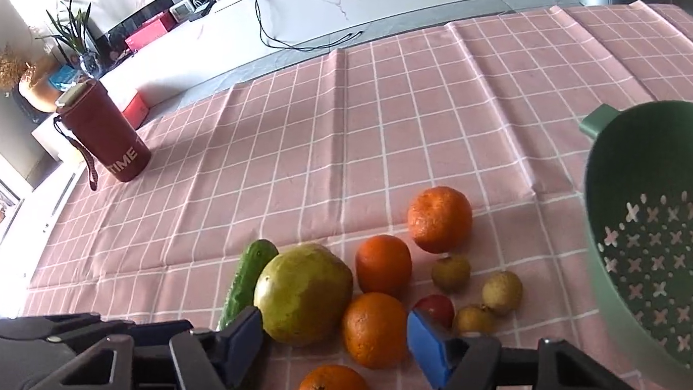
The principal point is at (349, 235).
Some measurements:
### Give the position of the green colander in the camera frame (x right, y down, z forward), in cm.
[22.2, 1.6, 19.7]

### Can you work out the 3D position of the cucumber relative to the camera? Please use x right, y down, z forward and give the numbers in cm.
[-5.6, 1.9, 28.2]

